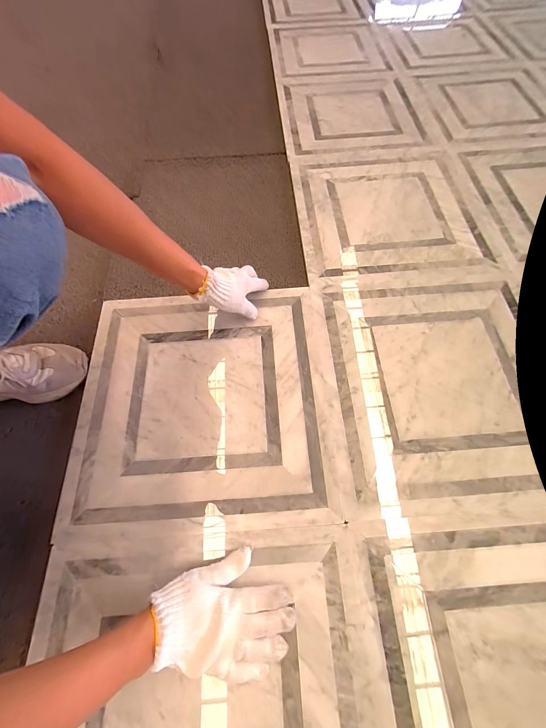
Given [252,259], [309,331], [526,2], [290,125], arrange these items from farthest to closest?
[526,2], [290,125], [252,259], [309,331]

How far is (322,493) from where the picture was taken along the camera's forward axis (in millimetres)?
386

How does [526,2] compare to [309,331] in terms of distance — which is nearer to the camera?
[309,331]

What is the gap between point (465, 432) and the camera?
41.7 cm

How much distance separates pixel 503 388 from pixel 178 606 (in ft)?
1.818

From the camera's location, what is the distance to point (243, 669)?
1.000 ft

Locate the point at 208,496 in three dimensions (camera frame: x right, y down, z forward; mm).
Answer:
(-92, 189, 387)

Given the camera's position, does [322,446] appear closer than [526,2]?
Yes

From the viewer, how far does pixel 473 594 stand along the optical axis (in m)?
0.340

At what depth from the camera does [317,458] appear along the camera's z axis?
0.404m

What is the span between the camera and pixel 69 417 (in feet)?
1.491

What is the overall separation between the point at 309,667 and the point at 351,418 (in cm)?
30.1

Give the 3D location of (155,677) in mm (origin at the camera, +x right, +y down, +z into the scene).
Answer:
(-133, 356, 308)

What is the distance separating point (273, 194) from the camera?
2.185 feet

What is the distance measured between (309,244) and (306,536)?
52.9 centimetres

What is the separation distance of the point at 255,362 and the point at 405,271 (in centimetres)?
35.2

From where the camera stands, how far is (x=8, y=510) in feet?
1.379

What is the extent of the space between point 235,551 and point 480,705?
0.315 m

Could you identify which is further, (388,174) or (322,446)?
(388,174)

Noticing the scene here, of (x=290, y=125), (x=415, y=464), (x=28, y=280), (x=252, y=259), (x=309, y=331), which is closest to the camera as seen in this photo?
(x=28, y=280)

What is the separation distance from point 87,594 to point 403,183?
37.83 inches

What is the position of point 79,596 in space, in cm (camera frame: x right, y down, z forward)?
(-24.6, 29.6, 34.5)

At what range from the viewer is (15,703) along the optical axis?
0.184 metres
